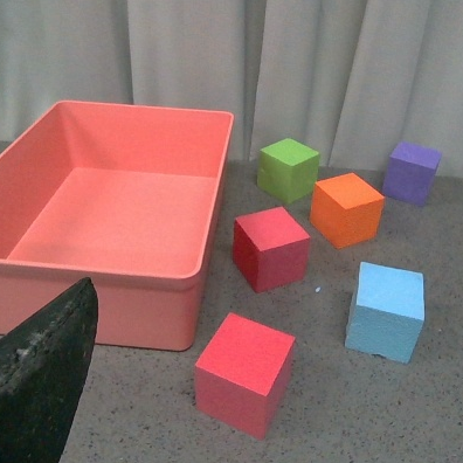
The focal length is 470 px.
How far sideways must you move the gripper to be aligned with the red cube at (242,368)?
0.012 meters left
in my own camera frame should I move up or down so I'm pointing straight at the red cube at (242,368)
down
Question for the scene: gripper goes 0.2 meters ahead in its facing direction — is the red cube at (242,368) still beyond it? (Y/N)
N
